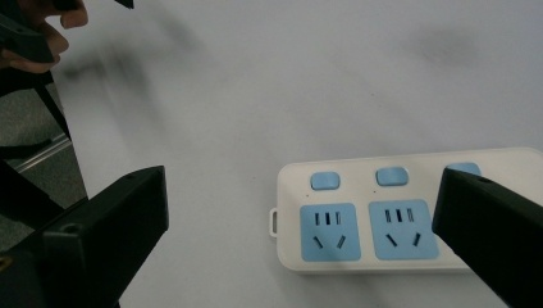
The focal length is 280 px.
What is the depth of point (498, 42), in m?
0.242
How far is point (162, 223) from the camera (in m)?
0.088
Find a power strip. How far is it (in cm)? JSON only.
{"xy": [351, 214], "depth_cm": 17.1}
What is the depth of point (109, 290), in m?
0.063
